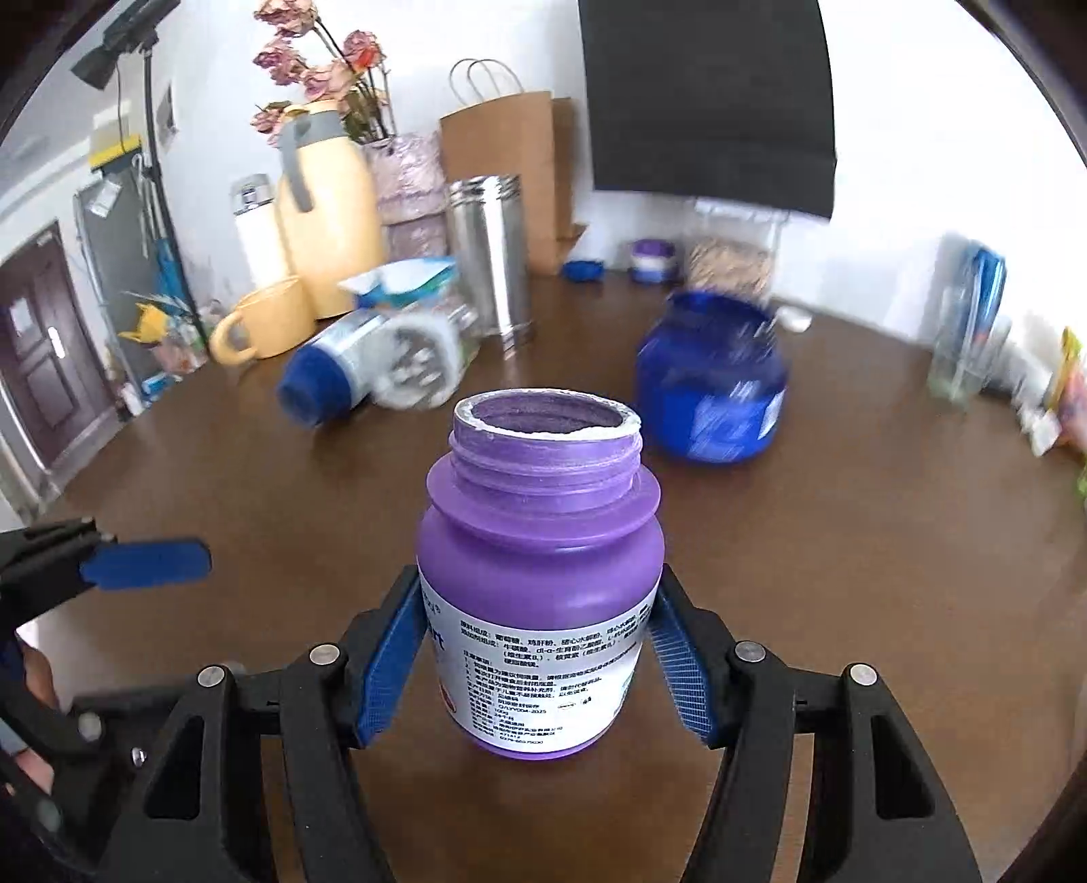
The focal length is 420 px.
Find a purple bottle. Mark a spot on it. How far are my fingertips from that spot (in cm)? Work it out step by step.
Where the fingertips would meet: pixel (541, 575), depth ≈ 12.9 cm
Purple bottle: pixel (541, 541), depth ≈ 7.7 cm
Ahead = object depth - fingertip depth = 7.7 - 12.9 = -5.2 cm
Right of the fingertips ≈ 0.0 cm
Down from the fingertips ≈ -2.1 cm
Total distance = sqrt(ahead^2 + right^2 + down^2) = sqrt((-5.2)^2 + 0.0^2 + (-2.1)^2) = 5.6 cm
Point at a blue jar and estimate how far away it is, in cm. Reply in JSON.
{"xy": [711, 366], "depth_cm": 19.2}
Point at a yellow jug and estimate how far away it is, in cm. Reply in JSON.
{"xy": [326, 200], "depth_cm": 39.0}
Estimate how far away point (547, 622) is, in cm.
7.9
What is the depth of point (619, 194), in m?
0.47
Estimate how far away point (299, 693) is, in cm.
6.1
